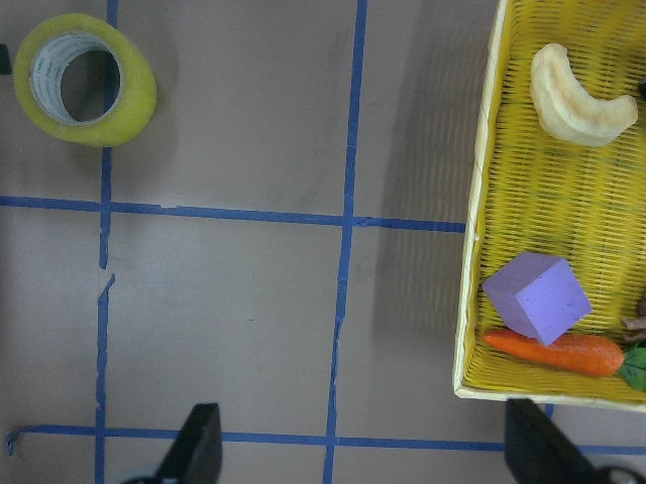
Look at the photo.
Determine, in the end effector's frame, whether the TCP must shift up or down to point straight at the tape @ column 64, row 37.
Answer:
Go up.
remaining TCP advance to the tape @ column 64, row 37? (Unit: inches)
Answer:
The tape @ column 64, row 37: 10.7 in.
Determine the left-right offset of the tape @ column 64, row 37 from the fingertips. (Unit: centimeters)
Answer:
Best guess: 24.5 cm to the left.
